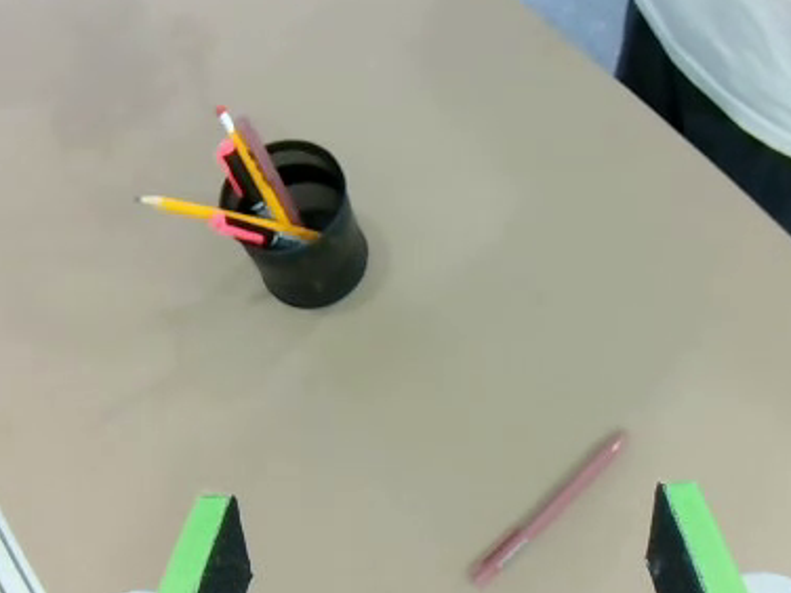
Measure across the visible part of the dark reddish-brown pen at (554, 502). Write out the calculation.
Real size: about 13.7 cm
Opposite edges: (474, 580), (624, 436)
Size in pixels = sqrt((624 - 474)^2 + (580 - 436)^2) = 208 px
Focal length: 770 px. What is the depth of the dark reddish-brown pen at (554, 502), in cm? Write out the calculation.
Depth = focal length * real size / size in pixels = 770 * 13.7 / 208 = 50.7 cm
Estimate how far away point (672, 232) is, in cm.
55.3
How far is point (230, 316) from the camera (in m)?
0.552
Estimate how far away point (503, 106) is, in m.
0.604
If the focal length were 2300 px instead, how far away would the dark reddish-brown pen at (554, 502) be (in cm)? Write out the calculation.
Depth = focal length * real size / size in pixels = 2300 * 13.7 / 208 = 151.5 cm
